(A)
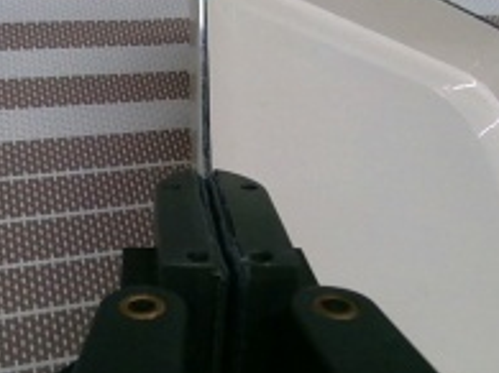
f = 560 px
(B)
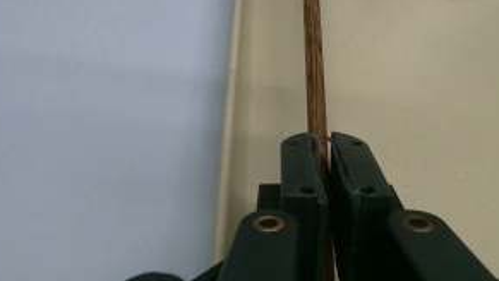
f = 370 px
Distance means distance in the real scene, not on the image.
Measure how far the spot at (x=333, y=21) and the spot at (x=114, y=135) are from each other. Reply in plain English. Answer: Just about 12.0 centimetres.
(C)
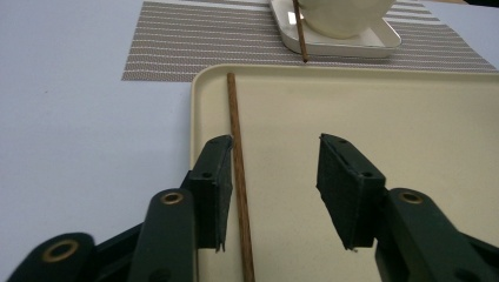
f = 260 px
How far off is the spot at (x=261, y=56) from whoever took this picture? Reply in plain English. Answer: 27.3 centimetres, roughly.
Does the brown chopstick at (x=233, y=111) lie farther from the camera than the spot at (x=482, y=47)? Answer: no
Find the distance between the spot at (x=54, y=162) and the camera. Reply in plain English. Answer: Looks like 16.5 centimetres.
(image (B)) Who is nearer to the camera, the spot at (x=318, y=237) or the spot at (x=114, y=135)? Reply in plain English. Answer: The spot at (x=318, y=237), by the look of it.
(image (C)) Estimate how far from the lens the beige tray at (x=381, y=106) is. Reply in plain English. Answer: Maybe 24.4 centimetres.
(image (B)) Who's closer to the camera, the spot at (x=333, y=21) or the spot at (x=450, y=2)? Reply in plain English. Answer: The spot at (x=333, y=21) is the nearer one.
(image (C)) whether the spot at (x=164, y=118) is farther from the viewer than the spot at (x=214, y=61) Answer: no
